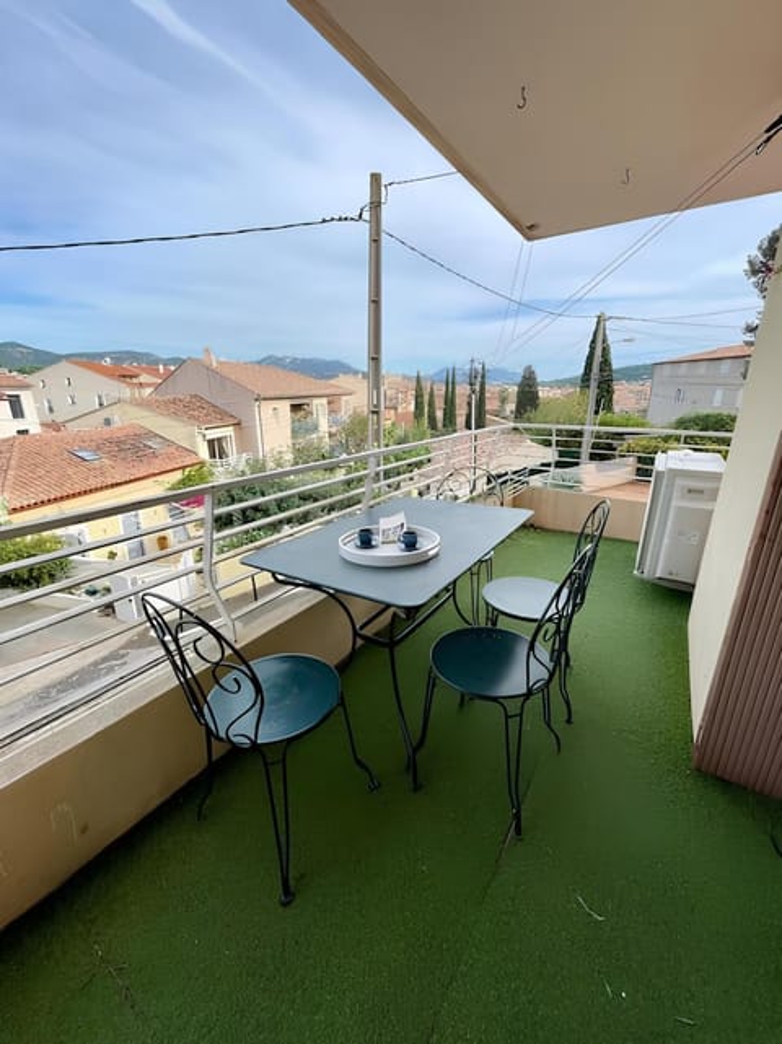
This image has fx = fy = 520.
Can you measure the metal bistro chair located at (x=250, y=704) to the round serving tray located at (x=390, y=549)?
A) 66 cm
B) 32 cm
A
Can you measure the spot at (x=395, y=816) to the spot at (x=588, y=846)?
A) 197 cm
B) 106 cm
C) 57 cm
C
Can you measure the spot at (x=20, y=780) to the spot at (x=624, y=829)?
A) 312 cm
B) 572 cm
C) 170 cm
C
Work out which of the metal bistro chair located at (x=250, y=704) and the round serving tray is closer to the camera.
A) the metal bistro chair
B) the round serving tray
A
